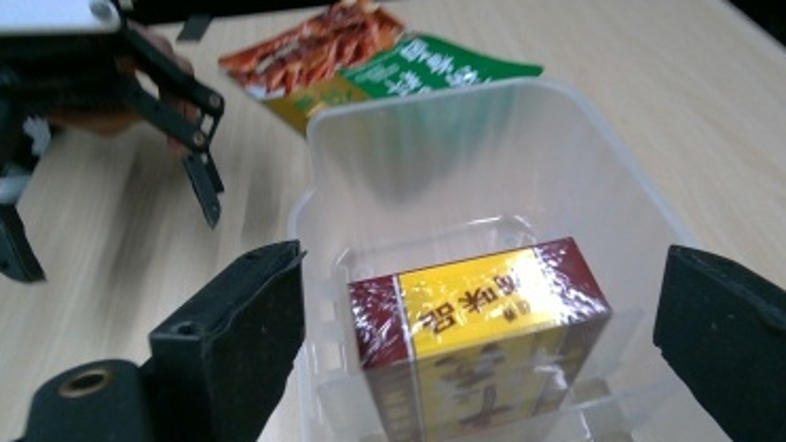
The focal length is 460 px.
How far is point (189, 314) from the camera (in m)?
0.07
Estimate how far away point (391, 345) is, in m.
0.10
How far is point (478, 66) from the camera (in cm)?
36.9
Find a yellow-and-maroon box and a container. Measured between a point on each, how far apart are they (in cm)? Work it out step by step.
Yellow-and-maroon box: pixel (480, 326), depth ≈ 10.2 cm
Container: pixel (482, 170), depth ≈ 25.2 cm
Offset in the image plane ≈ 5.7 cm
Depth offset = 25.2 − 10.2 = 15.0 cm
Total distance = √(offset in the image plane² + depth offset²) = √(5.7² + 15.0²) = 16.0 cm
